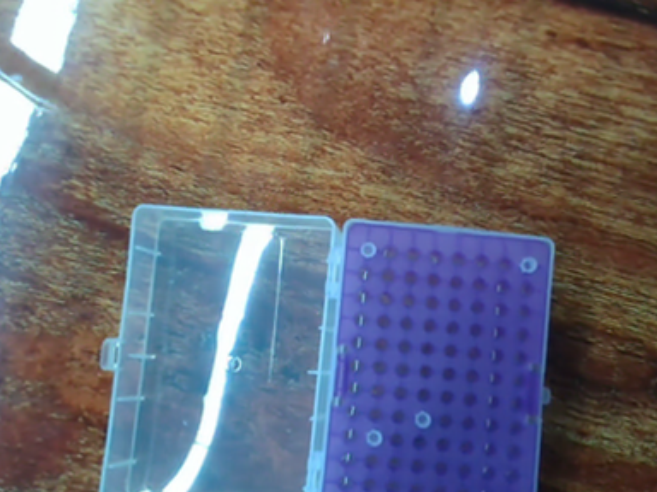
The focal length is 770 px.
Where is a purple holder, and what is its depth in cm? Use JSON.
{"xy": [440, 395], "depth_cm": 29.4}
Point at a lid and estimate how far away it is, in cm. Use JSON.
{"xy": [211, 357], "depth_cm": 33.7}
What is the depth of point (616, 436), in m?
0.34
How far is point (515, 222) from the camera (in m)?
0.35
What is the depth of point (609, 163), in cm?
34.9
